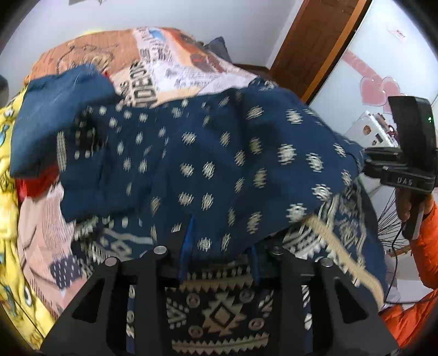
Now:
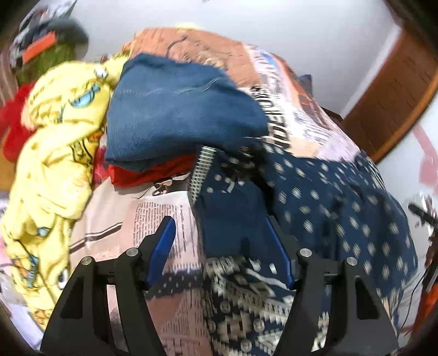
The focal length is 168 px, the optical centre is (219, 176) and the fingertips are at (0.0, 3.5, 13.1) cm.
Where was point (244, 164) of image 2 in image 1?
[87, 133]
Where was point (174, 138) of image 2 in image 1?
[41, 140]
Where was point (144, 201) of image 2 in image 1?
[46, 200]
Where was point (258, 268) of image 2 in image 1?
[112, 226]
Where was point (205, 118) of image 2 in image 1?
[59, 113]
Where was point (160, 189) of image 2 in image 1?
[54, 184]
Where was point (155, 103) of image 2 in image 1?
[33, 119]
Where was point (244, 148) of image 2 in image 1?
[77, 120]
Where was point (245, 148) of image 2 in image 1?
[77, 120]
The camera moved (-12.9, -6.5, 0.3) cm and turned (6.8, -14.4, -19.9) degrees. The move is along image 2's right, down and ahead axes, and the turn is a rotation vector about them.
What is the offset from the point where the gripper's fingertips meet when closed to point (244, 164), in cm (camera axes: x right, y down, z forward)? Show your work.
Match in image 1: (87, 133)
Lens distortion: too large to triangulate
Depth ~ 20.0 cm
Right of the camera = (x - centre x) * depth / focal length = (244 - 219) * 20.0 / 168 = 3.0 cm
Down from the camera = (y - centre y) * depth / focal length = (164 - 176) * 20.0 / 168 = -1.4 cm
Offset = (right, down, depth) - fingertips = (3.0, -1.4, 20.0) - (0.0, 3.5, 13.1) = (3.0, -4.9, 6.9) cm
Between the fingers? no
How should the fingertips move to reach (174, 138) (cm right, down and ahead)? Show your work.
Match in image 1: (41, 140)
Lens distortion: too large to triangulate
Depth ~ 19.1 cm
Right of the camera ~ -5.4 cm
Down from the camera ~ -4.6 cm
Offset = (right, down, depth) - fingertips = (-5.4, -4.6, 19.1) - (0.0, 3.5, 13.1) = (-5.4, -8.1, 6.0) cm
Between the fingers? no
